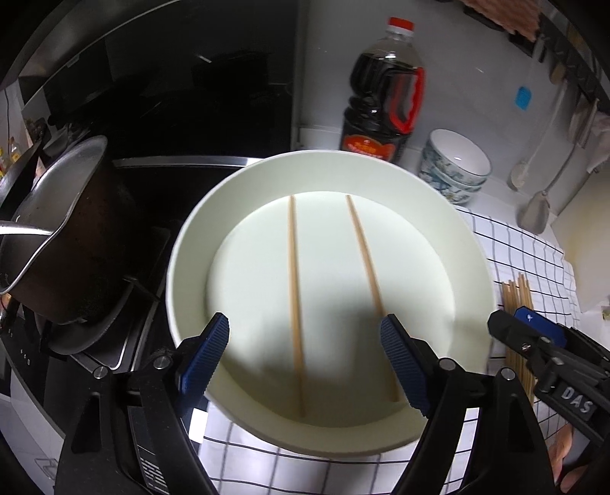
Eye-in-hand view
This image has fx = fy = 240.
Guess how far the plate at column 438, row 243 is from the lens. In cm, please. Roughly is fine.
25 cm
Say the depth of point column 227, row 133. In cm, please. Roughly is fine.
32 cm
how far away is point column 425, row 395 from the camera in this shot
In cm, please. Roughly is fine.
6 cm
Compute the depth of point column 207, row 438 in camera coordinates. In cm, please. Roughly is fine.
15 cm
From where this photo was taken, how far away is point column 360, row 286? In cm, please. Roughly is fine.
23 cm
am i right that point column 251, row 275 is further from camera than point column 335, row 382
Yes
